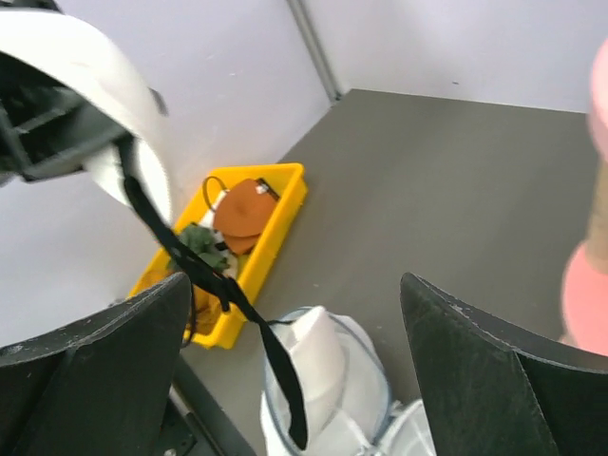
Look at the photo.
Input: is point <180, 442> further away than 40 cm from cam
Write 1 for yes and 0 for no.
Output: 1
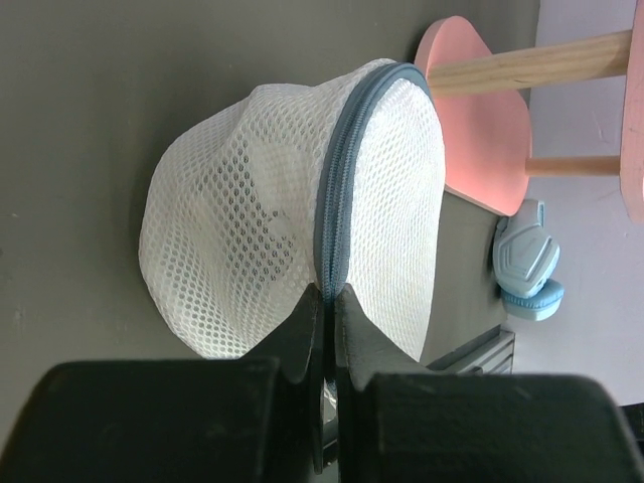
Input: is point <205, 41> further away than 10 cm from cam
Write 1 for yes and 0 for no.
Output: 1
